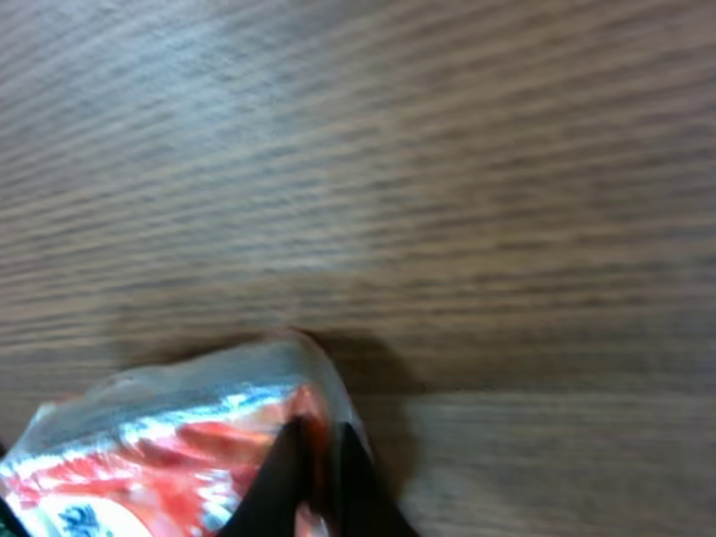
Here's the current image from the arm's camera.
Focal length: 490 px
### In this picture, how far from the camera is the point at (416, 358)?
(A) 9.7 centimeters
(B) 3.6 centimeters
(C) 15.9 centimeters
(D) 5.9 centimeters
A

### Report the depth value at the point at (139, 176).
(A) 15.2 centimeters
(B) 9.4 centimeters
B

### What's the distance from my viewpoint to the point at (78, 70)?
(A) 8.7 centimeters
(B) 13.4 centimeters
A

### From the camera's point of view, is the point at (215, 500) or the point at (382, 81) farther away?
(A) the point at (215, 500)
(B) the point at (382, 81)
A

### Check whether the distance from the camera to the point at (713, 416) is below 5.8 centimeters.
(A) Yes
(B) No
B

